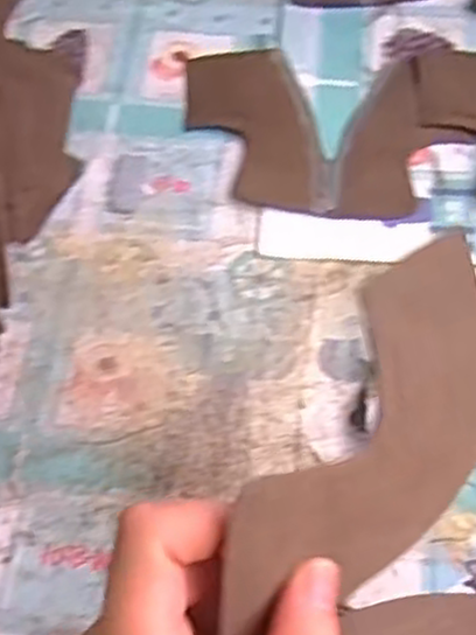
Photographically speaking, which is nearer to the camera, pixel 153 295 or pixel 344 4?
pixel 153 295

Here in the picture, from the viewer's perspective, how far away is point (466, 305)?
1.013 ft

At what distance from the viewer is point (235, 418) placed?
1.577ft

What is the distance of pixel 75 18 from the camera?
681 mm

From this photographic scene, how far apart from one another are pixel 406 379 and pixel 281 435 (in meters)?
0.200

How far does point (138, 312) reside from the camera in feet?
1.720

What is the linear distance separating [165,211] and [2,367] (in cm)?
14.3

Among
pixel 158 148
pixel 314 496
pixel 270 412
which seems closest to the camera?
pixel 314 496

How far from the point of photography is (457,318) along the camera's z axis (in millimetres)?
304

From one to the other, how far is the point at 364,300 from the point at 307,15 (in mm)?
443

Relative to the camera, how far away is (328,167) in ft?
1.892

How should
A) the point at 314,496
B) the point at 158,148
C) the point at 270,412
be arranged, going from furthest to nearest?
the point at 158,148, the point at 270,412, the point at 314,496

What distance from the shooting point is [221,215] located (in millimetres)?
567

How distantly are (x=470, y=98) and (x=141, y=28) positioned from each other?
0.240 meters

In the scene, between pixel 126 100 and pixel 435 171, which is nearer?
pixel 435 171

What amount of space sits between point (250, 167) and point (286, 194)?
0.035 m

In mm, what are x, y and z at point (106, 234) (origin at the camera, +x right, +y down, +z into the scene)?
(-80, -48, 562)

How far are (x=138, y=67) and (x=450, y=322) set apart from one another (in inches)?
16.32

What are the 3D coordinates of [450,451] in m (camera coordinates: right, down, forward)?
(0.073, 0.045, 0.290)

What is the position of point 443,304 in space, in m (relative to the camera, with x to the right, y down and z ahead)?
(0.071, -0.004, 0.299)

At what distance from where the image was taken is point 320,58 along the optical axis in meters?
0.635

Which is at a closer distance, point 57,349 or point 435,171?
point 57,349

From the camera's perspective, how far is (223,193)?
0.577 metres
